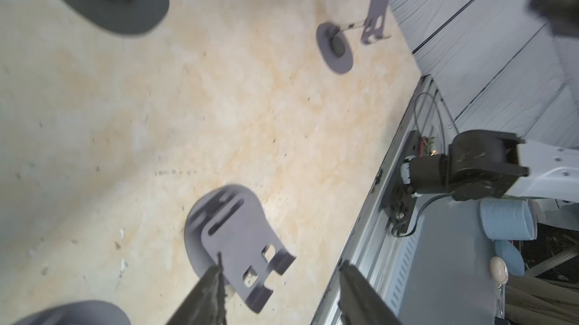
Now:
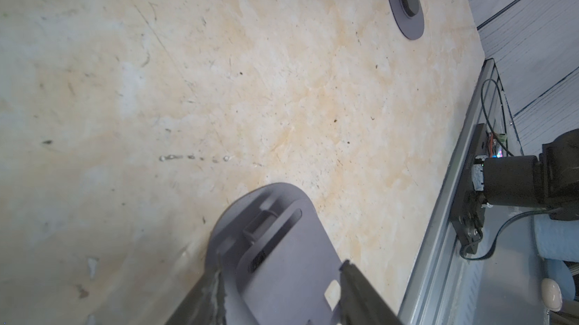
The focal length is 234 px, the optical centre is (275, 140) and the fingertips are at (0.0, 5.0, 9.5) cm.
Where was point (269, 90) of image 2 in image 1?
[223, 126]
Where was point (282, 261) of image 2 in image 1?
[230, 229]
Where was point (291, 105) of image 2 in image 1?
[240, 134]
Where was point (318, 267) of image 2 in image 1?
[257, 235]
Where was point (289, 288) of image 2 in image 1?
[235, 246]
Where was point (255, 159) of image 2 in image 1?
[215, 170]
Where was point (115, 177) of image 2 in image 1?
[132, 185]
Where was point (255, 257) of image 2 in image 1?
[212, 226]
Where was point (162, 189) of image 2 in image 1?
[157, 191]
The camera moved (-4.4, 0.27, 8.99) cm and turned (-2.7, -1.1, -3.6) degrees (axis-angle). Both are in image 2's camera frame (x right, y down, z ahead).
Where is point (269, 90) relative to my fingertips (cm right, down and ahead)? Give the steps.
Same point in image 1: (223, 126)
Lens distortion: small
Without the rotation = (223, 126) rotated by (2.7, 1.1, 3.6) degrees = (229, 112)
Disparity in x = 229 - 269 = -40 px
Pixels from centre = 229 - 275 = -46 px
Depth = (focal length * move right - pixels from centre * move ahead) / disparity = (234 * (-4.4) - (-46) * 8.99) / (-40) = (-1029.6 - (-413.54)) / (-40) = -616.06 / (-40) = 15.4 cm
Right of the camera ≈ -0.4 cm
Down from the camera ≈ -3.1 cm
Offset = (right, down, depth) - fingertips = (-0.4, -3.1, 15.4) - (0.0, 5.0, 9.5) = (-0.4, -8.1, 5.9) cm
Between the fingers? no
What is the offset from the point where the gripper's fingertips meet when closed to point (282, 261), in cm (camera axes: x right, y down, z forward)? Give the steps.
Same point in image 1: (230, 229)
Lens distortion: small
Without the rotation = (230, 229) rotated by (2.7, 1.1, 3.6) degrees = (230, 214)
Disparity in x = 230 - 282 = -52 px
Pixels from centre = 230 - 275 = -45 px
Depth = (focal length * move right - pixels from centre * move ahead) / disparity = (234 * (-4.4) - (-45) * 8.99) / (-52) = (-1029.6 - (-404.55)) / (-52) = -625.05 / (-52) = 12.0 cm
Right of the camera ≈ 0.3 cm
Down from the camera ≈ 5.8 cm
Offset = (right, down, depth) - fingertips = (0.3, 5.8, 12.0) - (0.0, 5.0, 9.5) = (0.3, 0.8, 2.5) cm
Between the fingers? no
